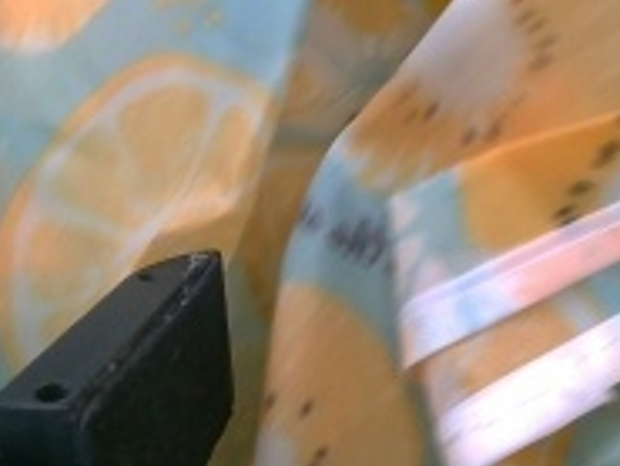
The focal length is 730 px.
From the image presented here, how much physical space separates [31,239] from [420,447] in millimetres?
68

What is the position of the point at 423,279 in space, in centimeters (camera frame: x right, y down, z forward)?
(1.5, 0.6, 9.4)

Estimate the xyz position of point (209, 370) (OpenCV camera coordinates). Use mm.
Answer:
(-12, 17, 95)

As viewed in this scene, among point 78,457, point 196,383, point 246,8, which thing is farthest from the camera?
point 246,8

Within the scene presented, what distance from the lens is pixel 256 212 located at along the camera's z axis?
0.347ft

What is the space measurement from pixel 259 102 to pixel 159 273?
0.101ft

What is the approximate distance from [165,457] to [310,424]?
19mm

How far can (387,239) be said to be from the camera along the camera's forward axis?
98 mm

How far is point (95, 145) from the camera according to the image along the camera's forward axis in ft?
0.399

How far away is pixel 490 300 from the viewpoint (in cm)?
9.0

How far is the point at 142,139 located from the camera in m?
0.119

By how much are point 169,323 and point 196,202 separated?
0.095ft

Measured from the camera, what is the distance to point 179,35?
0.402 ft

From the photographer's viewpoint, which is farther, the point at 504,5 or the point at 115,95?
the point at 115,95

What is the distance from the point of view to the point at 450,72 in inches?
3.95

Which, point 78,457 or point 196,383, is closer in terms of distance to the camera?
point 78,457

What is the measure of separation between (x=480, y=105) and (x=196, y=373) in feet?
0.169

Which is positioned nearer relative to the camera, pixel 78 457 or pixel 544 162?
pixel 78 457

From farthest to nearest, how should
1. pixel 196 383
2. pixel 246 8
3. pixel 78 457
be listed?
pixel 246 8 → pixel 196 383 → pixel 78 457

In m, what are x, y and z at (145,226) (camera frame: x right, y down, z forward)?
(-0.023, -0.001, 0.112)

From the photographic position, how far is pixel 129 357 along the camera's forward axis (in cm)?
7.6

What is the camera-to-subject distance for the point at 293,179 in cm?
11.0

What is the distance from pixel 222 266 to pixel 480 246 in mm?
34
